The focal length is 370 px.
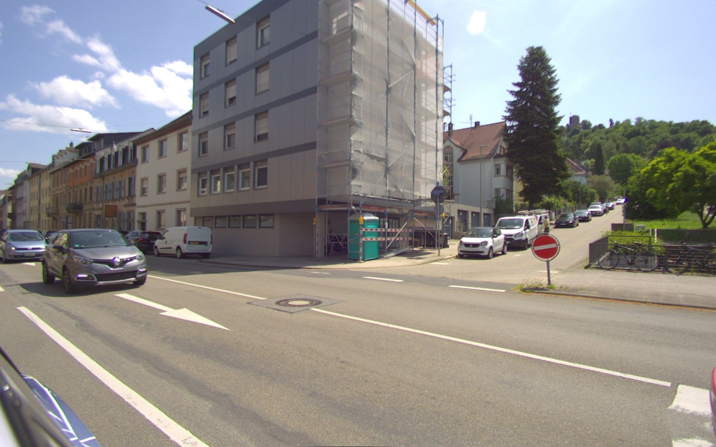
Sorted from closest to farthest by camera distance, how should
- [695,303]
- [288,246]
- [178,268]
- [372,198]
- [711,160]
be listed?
[695,303]
[178,268]
[372,198]
[288,246]
[711,160]

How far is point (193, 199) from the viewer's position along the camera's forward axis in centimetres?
2673

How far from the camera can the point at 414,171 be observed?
2084 centimetres

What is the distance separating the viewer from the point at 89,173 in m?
47.3

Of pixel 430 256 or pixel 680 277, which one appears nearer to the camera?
pixel 680 277

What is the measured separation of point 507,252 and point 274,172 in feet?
44.8

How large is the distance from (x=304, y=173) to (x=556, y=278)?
12.1 meters

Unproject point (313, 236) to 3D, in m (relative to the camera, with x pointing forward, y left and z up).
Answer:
(21.28, 2.22, -0.81)

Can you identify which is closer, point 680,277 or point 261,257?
point 680,277

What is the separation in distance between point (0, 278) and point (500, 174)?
150 ft

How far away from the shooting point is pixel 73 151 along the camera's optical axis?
5642 centimetres

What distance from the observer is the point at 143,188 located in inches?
1379

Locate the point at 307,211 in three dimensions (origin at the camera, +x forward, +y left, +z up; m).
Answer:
(18.78, 2.29, 0.54)

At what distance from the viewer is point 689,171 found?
2375 centimetres

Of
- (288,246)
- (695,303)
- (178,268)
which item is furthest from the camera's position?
(288,246)

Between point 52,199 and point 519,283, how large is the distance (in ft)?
250

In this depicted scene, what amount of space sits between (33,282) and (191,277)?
4.49 metres

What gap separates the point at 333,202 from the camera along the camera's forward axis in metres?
19.2

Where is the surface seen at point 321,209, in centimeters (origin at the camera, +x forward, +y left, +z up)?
(1787, 148, 59)

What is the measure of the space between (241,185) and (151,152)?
15622 mm

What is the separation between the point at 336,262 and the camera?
17570mm

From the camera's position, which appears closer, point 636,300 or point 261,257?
point 636,300

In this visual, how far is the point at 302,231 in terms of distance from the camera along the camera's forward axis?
2121 cm
